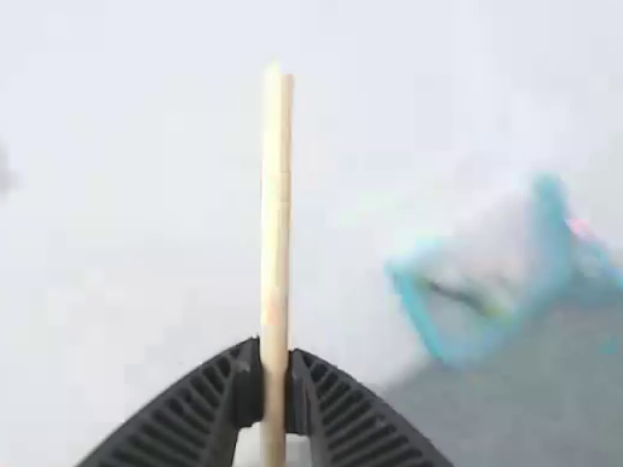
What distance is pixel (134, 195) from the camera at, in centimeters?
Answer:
48.2 cm
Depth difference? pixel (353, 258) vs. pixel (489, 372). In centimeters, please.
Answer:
8.1 cm
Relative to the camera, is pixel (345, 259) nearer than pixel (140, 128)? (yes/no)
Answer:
no
